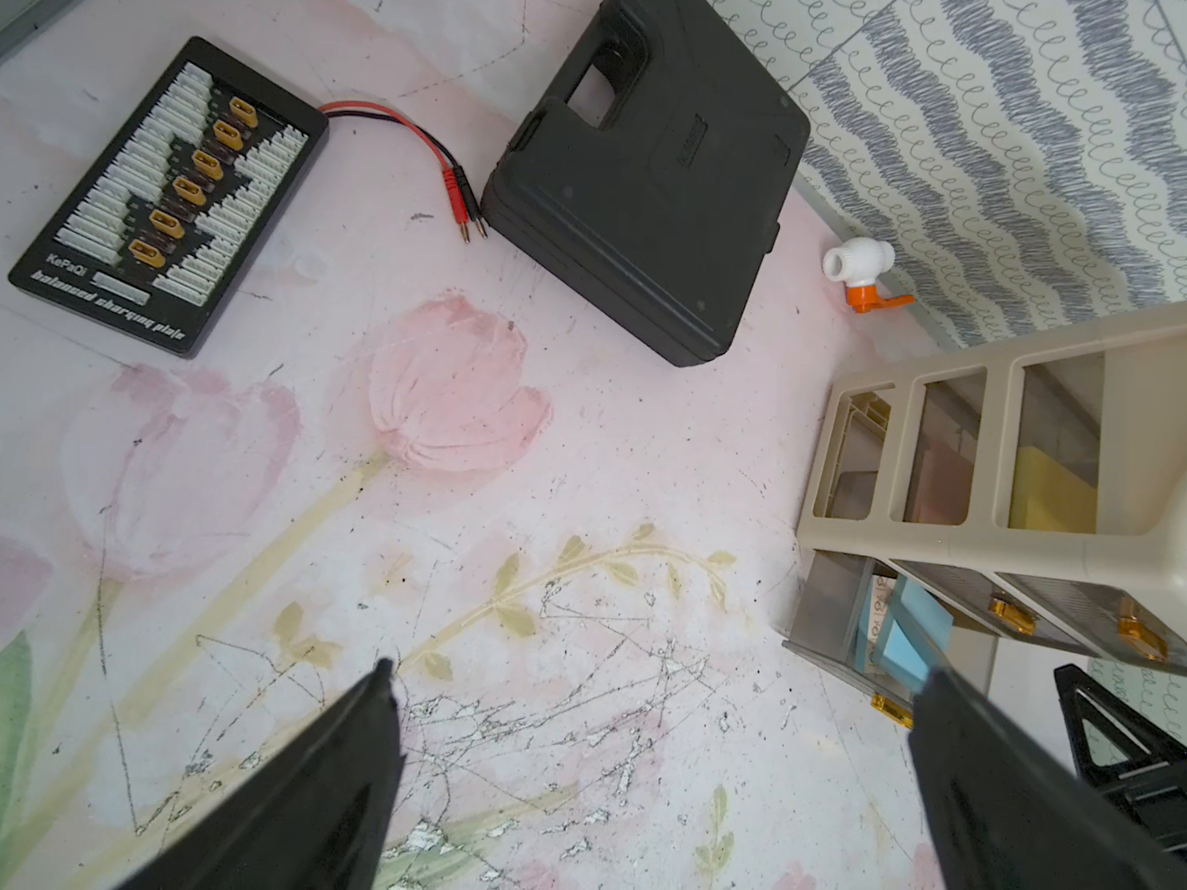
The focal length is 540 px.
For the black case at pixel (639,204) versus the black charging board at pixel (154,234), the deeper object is the black case.
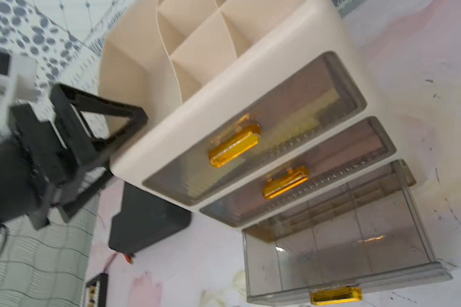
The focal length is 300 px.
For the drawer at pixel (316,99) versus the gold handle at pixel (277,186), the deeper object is the gold handle.
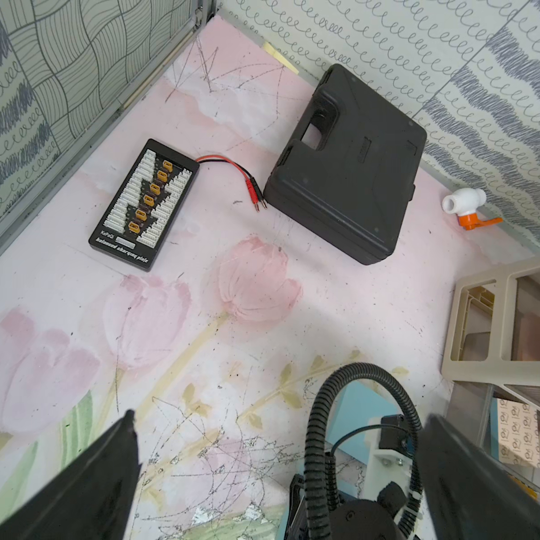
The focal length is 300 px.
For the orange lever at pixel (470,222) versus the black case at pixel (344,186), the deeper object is the orange lever.
